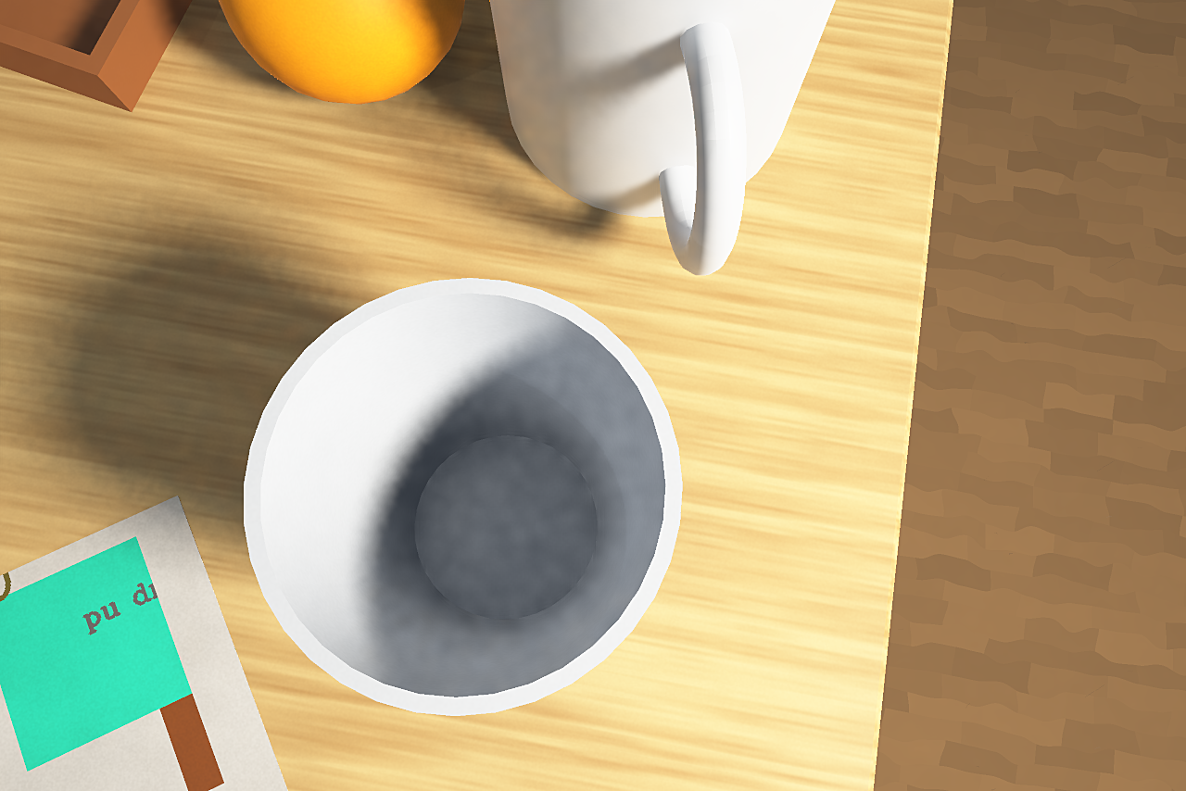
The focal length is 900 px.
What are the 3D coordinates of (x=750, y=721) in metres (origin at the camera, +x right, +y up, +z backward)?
(0.040, -0.084, -0.233)

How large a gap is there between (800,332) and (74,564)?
207 millimetres

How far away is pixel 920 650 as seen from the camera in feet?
3.19

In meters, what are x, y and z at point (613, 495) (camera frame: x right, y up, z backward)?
(0.005, -0.024, -0.213)

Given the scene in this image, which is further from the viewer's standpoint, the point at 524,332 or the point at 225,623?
the point at 225,623

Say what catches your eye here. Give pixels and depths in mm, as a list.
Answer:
- mug (637, 106): 207 mm

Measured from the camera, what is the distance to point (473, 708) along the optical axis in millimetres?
152

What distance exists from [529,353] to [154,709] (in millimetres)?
141

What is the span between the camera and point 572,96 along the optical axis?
0.698 ft

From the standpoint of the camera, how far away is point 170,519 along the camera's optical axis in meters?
0.24

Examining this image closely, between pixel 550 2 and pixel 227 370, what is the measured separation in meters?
0.14

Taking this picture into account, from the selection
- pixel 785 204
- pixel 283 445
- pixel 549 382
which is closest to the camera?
pixel 283 445

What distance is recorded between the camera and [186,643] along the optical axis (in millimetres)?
237

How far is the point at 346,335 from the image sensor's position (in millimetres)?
167

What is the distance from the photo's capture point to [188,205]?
0.870 ft

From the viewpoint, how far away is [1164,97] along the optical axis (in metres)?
1.12

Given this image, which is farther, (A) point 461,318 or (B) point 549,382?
(B) point 549,382
